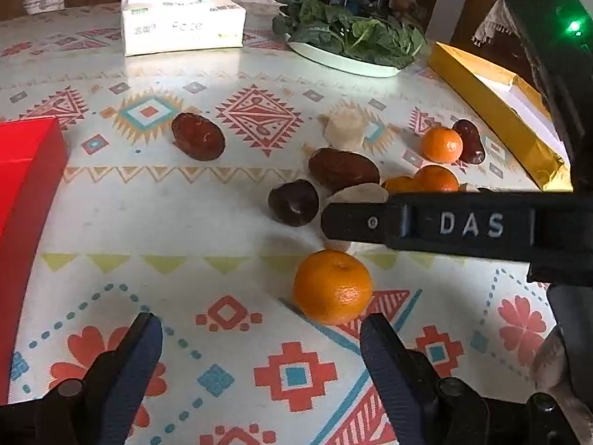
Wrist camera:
Of the two, the tangerine at (332, 285) and the yellow box at (458, 66), which one is farther back?
Answer: the yellow box
Set the gripper width for the tangerine at (332, 285): how wide is it?
Answer: approximately 3.6 cm
What's the distance to the tissue box at (200, 24) from the camera position?
Answer: approximately 32.9 cm
